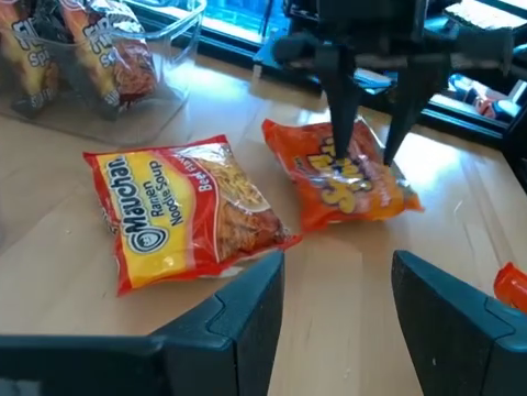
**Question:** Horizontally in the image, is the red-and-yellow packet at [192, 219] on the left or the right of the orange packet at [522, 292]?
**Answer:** left

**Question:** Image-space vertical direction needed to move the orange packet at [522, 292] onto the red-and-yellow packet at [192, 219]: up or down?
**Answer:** up

